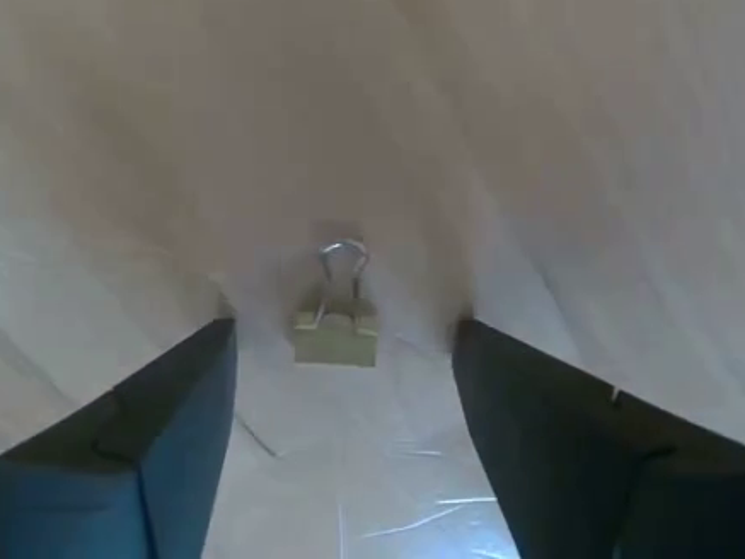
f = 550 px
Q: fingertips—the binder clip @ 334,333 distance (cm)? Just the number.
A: 0.8
